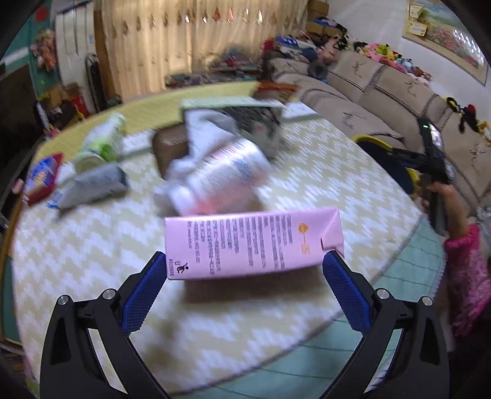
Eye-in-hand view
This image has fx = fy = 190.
### If every pixel's x is replaced by image width minus x, does the grey wrapper then sit to the right or left of the white cup?
right

### Starting at the crumpled tissue in the picture, which direction, right or left, leads horizontally to the green bottle at pixel column 101, row 141?
left

### With the gripper at the image centre, which of its sides is less likely to bump the green bottle at pixel column 101, row 141, right or left?
right

### To guide a person at the camera from the grey wrapper to the crumpled tissue, do I say go right or left?
right

